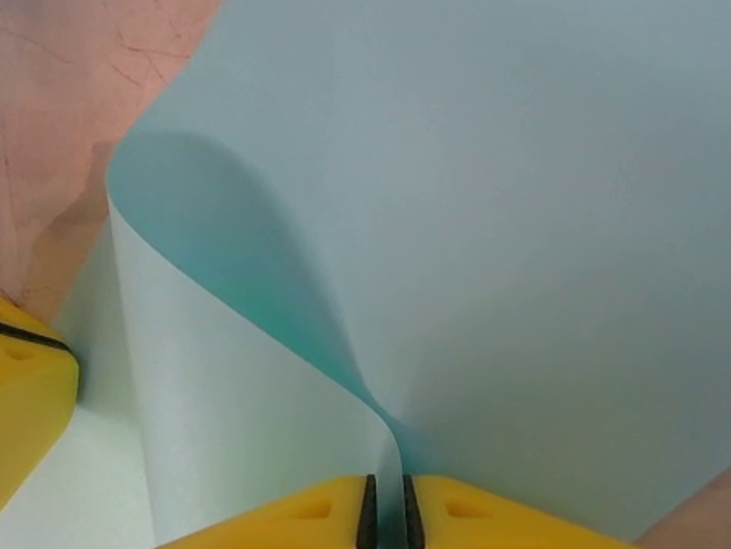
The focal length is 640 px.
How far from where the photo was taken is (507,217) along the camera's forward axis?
82 millimetres

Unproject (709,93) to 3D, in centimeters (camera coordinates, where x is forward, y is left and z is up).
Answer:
(7.0, -3.8, 2.0)

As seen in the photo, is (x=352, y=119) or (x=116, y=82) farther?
(x=116, y=82)

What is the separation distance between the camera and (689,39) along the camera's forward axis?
7.0cm

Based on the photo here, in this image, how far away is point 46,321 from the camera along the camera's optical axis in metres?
0.129

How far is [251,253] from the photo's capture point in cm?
10.3

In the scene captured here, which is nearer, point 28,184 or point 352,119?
point 352,119

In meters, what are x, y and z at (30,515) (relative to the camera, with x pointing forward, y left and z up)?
(0.140, 0.073, -0.052)

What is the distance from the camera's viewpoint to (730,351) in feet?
0.236

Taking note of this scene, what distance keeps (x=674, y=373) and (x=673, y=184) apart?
0.073 ft

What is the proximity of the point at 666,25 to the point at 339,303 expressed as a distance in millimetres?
56

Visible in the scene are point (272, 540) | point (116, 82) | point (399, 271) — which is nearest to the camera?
point (272, 540)

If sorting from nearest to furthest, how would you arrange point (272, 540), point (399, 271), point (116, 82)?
point (272, 540) → point (399, 271) → point (116, 82)

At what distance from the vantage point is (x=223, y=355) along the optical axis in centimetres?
10.7

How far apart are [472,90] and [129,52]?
6.3cm

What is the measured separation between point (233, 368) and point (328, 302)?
0.071 feet

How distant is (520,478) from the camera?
0.086 meters

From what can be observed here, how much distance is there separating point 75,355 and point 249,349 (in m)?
0.044

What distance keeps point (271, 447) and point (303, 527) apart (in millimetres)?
34

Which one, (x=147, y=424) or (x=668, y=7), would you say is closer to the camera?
(x=668, y=7)

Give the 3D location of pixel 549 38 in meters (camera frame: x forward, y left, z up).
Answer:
(0.077, -0.023, 0.029)

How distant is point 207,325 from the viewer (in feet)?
0.353

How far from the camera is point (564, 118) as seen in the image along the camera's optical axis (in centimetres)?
7.7
